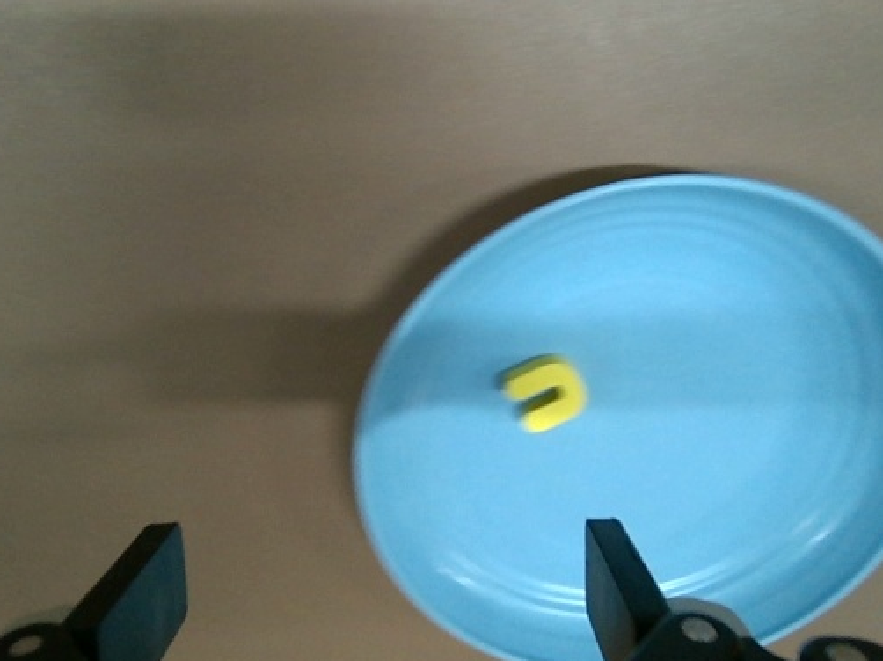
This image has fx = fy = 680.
Query: Does the blue plate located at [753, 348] lie left or right of the jaws? Reply in plain English.
Result: Right, I think.
Query: vertical offset, wrist-cam image, gripper line to the blue plate
Reply in plain English.
Result: About 2.8 centimeters up.
Query: gripper pushed 3 centimeters where it points... still short of the blue plate?
Result: Yep.
